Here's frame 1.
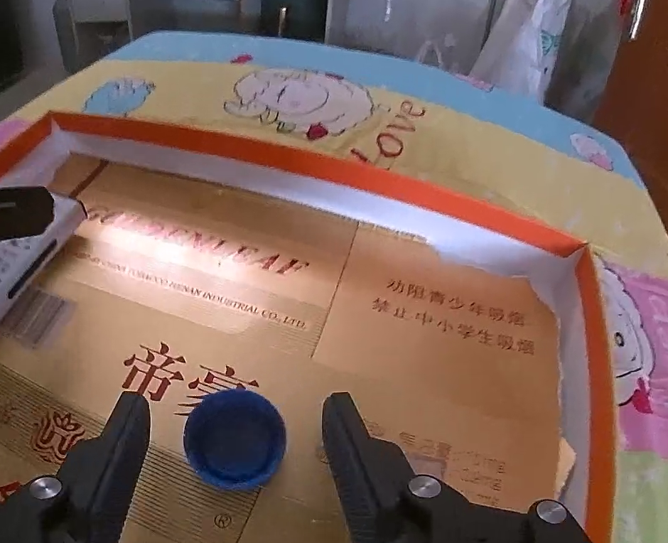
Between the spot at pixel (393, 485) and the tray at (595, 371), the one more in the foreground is the spot at pixel (393, 485).
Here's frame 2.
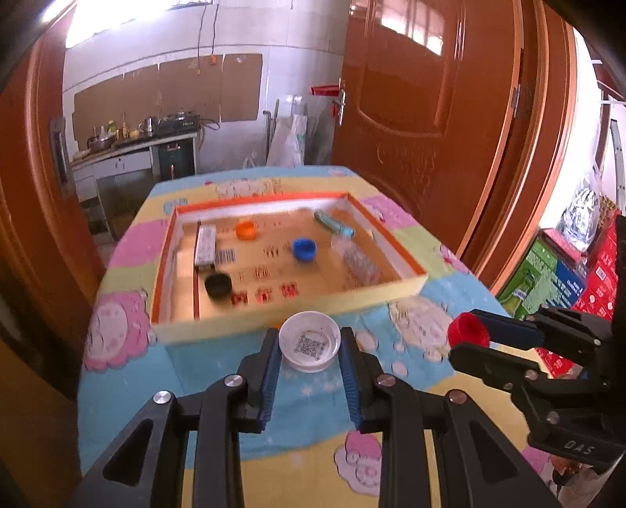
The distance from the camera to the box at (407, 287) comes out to 0.262 metres.
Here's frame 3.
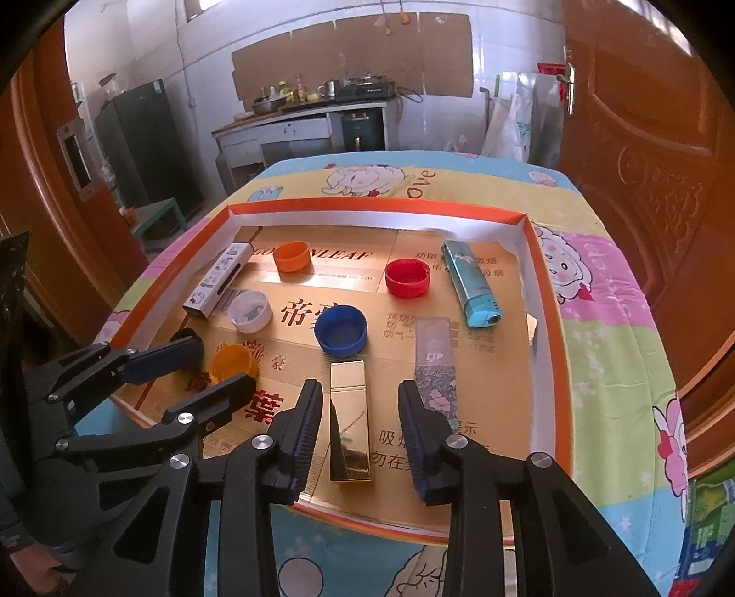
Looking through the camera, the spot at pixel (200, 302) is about 0.193 metres away.
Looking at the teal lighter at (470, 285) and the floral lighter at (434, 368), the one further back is the teal lighter.
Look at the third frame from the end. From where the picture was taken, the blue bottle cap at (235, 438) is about 0.122 metres away.
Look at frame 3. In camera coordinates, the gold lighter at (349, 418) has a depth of 0.128 metres.
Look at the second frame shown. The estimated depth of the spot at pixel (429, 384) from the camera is 0.190 metres.
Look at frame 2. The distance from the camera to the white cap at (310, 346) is 0.116 metres.
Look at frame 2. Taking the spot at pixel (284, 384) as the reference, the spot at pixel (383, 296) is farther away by 0.070 metres.
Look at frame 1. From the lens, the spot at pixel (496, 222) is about 0.193 metres away.
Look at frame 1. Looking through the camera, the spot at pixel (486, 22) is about 1.620 metres away.
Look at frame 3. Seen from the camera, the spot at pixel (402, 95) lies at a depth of 1.458 metres.
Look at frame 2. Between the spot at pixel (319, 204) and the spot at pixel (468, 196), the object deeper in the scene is the spot at pixel (468, 196).
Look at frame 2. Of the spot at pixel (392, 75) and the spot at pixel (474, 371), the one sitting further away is the spot at pixel (392, 75).
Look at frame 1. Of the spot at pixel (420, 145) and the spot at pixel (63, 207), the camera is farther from the spot at pixel (420, 145).
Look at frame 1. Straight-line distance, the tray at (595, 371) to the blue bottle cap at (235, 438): 0.136 metres.
